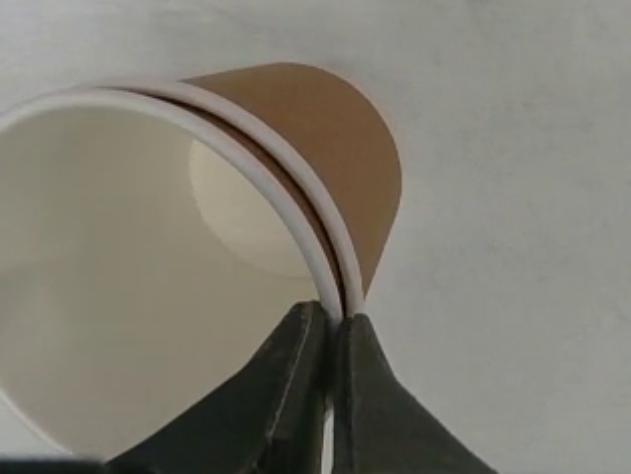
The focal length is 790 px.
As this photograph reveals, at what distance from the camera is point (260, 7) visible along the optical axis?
0.960ft

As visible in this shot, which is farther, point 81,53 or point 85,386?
point 81,53

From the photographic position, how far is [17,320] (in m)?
0.179

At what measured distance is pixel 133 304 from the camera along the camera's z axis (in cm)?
20.2

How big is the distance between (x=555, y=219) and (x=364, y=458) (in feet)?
0.889

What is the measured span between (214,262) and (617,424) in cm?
23.8

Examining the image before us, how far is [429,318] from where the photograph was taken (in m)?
0.339

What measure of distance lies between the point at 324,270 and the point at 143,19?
0.182 meters

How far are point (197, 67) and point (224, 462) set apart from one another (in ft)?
0.783

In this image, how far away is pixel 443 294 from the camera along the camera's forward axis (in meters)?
0.336

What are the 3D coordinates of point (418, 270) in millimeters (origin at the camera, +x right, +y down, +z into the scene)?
(44, 14, 331)

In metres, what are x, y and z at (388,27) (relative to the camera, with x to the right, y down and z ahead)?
(0.028, -0.080, 0.299)

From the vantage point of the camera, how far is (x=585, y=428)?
0.364 meters

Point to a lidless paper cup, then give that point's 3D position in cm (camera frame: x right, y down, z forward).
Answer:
(149,278), at (-4.3, 1.1, 20.7)

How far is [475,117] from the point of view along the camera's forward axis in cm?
31.3

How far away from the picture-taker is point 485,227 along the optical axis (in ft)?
1.076

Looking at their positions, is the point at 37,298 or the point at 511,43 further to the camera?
the point at 511,43

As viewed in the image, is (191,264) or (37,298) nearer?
(37,298)
